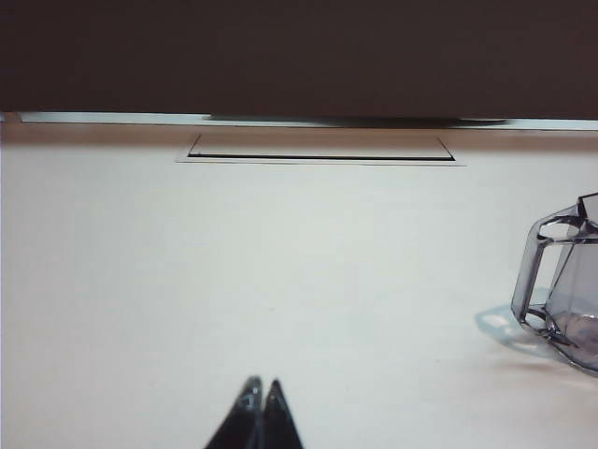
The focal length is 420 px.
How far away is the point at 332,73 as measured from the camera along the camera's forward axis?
2.119 feet

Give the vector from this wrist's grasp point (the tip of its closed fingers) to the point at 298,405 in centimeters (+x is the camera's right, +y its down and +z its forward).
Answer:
(0.4, 7.1, 16.4)

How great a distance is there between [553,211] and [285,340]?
34.7cm

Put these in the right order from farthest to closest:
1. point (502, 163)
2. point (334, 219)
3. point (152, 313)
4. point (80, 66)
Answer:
point (80, 66) → point (502, 163) → point (334, 219) → point (152, 313)

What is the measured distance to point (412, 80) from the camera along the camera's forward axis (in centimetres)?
65.4

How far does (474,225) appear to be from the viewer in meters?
0.444

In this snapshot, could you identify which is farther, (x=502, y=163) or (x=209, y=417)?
(x=502, y=163)

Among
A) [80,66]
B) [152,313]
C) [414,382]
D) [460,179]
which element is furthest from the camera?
[80,66]

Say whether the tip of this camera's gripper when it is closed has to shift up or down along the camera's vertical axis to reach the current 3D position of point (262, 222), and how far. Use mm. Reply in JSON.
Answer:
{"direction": "up", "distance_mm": 42}

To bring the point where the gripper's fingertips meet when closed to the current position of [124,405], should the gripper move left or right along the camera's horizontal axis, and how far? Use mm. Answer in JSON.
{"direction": "left", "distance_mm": 101}

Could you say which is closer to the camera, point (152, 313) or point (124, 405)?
point (124, 405)

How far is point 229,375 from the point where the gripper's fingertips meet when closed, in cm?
19.7

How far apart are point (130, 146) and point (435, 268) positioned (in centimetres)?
47.1

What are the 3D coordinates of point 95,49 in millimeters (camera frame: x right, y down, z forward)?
(-309, -258, 623)

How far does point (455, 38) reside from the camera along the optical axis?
619mm

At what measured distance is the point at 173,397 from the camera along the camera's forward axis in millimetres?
263

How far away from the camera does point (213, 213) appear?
460 mm

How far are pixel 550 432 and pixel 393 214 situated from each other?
0.846 feet

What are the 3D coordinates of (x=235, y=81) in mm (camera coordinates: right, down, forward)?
(-109, -221, 652)

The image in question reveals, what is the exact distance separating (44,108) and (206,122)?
251mm

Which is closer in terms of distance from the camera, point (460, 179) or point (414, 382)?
point (414, 382)

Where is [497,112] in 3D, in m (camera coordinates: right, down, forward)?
(0.306, -0.181, 0.684)

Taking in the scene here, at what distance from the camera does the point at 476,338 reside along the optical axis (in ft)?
1.015

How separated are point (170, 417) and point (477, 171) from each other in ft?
1.559

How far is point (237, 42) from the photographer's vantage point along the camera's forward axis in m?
0.619

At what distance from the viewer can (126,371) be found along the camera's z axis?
0.279 metres

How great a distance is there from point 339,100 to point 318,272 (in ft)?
1.264
